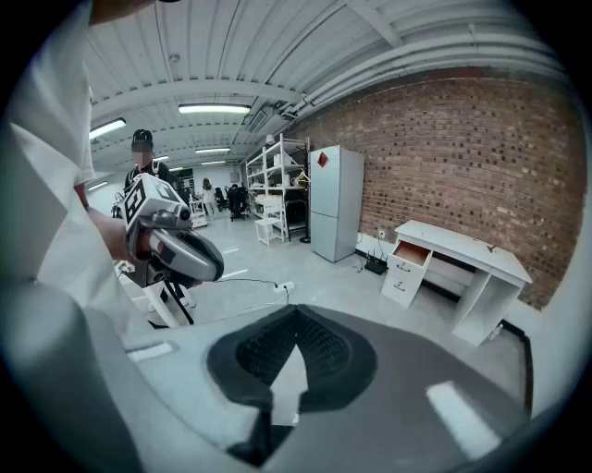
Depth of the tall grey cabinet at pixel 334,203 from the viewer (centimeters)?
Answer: The tall grey cabinet at pixel 334,203 sits about 168.6 cm away.
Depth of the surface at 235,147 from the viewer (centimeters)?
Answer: The surface at 235,147 sits about 492.4 cm away.
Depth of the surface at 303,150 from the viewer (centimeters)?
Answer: The surface at 303,150 sits about 268.4 cm away.
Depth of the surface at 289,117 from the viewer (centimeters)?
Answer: The surface at 289,117 sits about 252.7 cm away.
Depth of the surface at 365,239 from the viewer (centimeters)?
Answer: The surface at 365,239 sits about 204.3 cm away.
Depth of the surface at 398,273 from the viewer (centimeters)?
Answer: The surface at 398,273 sits about 112.3 cm away.
